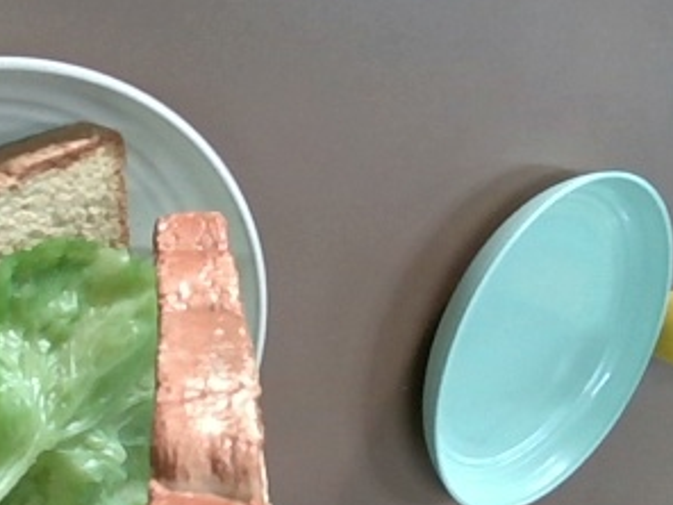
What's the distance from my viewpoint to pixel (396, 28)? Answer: 363 mm
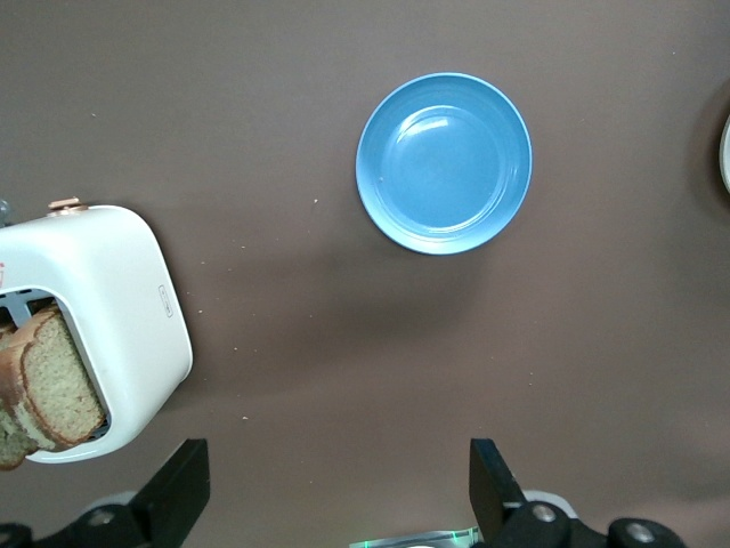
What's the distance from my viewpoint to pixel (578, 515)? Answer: 665 mm
